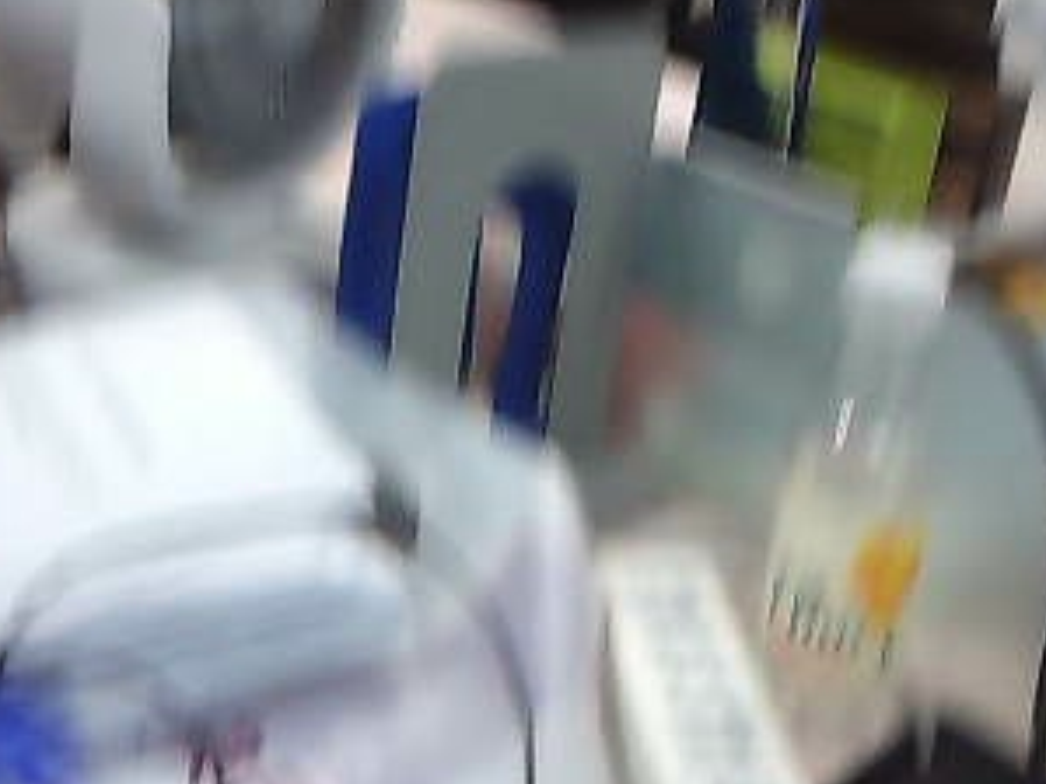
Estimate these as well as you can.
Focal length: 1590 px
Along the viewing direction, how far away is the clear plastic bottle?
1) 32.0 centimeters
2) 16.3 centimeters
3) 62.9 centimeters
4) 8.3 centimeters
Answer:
3
